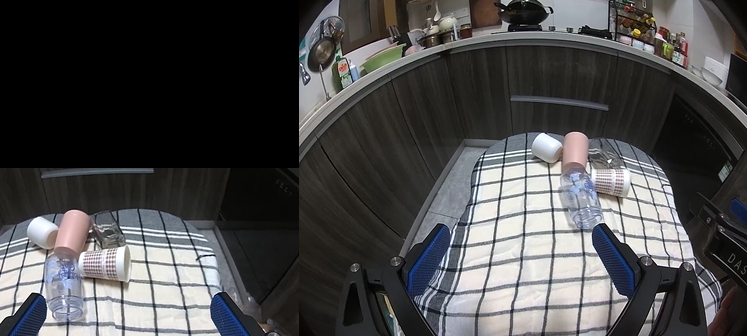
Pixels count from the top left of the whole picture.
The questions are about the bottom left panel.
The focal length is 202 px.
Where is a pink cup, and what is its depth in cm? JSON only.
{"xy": [73, 233], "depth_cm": 42.9}
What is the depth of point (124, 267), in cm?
37.2
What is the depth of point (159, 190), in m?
1.04
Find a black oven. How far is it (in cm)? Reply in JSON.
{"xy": [272, 215], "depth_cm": 61.2}
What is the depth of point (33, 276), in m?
0.41
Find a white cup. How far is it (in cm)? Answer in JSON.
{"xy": [42, 232], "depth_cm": 43.9}
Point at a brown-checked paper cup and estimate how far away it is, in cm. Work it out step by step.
Position in the image: (105, 263)
Opposite edges: (104, 249), (104, 279)
Size in pixels = 279 − 249 = 30 px
Real size ≈ 5.7 cm
Distance = focal length × real size ÷ size in pixels = 202 × 5.7 ÷ 30 = 38.4 cm
